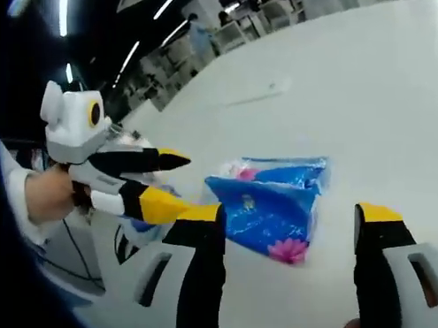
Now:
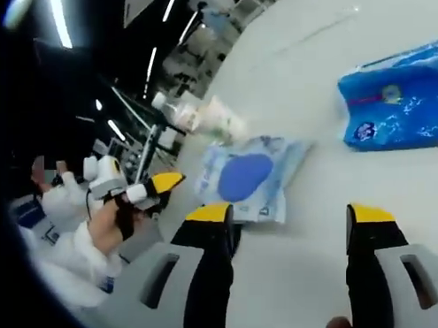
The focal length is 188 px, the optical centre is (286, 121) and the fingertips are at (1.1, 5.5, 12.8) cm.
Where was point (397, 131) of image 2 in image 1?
[244, 233]
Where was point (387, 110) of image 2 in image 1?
[241, 212]
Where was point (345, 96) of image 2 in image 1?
[213, 190]
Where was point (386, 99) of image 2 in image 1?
[244, 203]
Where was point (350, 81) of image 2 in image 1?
[215, 181]
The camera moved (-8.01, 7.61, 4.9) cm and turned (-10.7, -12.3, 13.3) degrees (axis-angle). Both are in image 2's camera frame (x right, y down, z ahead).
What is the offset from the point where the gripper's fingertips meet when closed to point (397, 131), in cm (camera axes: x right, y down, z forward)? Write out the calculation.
In image 1: (244, 233)
Lens distortion: too large to triangulate
Estimated depth ~ 13.8 cm
Right of the camera ~ 9.4 cm
Down from the camera ~ 0.8 cm
From the fingertips = (right, down, depth) - fingertips = (9.4, 0.8, 13.8) - (1.1, 5.5, 12.8) = (8.3, -4.7, 1.0) cm
Between the fingers? no
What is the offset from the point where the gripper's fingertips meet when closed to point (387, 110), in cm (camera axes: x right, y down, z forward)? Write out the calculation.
In image 1: (241, 212)
Lens distortion: too large to triangulate
Estimated depth ~ 15.3 cm
Right of the camera ~ 9.2 cm
Down from the camera ~ -1.0 cm
From the fingertips = (right, down, depth) - fingertips = (9.2, -1.0, 15.3) - (1.1, 5.5, 12.8) = (8.1, -6.5, 2.5) cm
Between the fingers? no
